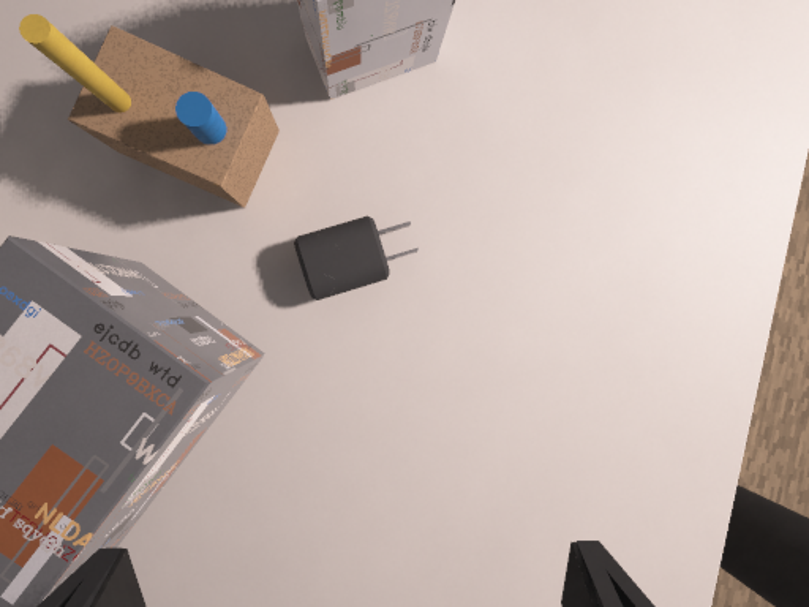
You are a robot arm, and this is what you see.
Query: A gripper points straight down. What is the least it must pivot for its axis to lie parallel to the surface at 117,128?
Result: About 89°
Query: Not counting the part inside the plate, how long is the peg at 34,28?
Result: About 0.056 m
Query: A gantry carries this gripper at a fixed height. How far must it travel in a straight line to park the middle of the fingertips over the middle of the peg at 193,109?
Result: About 0.129 m
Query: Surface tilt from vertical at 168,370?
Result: About 90°
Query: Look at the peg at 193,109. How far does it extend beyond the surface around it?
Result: About 0.022 m
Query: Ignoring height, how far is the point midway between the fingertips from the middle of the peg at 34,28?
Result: About 0.155 m
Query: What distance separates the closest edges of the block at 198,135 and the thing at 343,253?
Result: About 0.029 m
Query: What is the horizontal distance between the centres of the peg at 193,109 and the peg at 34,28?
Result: About 0.035 m
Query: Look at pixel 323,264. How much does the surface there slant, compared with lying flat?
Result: About 0°
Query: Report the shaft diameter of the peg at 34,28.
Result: About 0.008 m
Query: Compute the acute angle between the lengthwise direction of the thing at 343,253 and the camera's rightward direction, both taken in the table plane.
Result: About 17°
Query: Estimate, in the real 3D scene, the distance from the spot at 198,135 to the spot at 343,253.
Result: About 0.075 m
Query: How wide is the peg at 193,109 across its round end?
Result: About 0.012 m
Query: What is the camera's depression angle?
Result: About 85°
